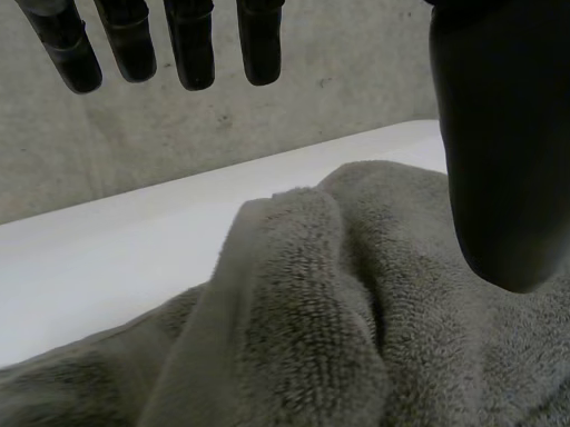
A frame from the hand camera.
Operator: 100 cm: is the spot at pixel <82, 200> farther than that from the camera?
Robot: No
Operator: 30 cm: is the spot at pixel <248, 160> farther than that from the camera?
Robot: Yes
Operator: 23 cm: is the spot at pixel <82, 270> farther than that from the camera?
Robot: Yes
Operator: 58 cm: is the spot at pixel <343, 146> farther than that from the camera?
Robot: Yes
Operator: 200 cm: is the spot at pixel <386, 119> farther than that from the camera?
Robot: No
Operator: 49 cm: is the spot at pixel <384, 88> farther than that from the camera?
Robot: Yes
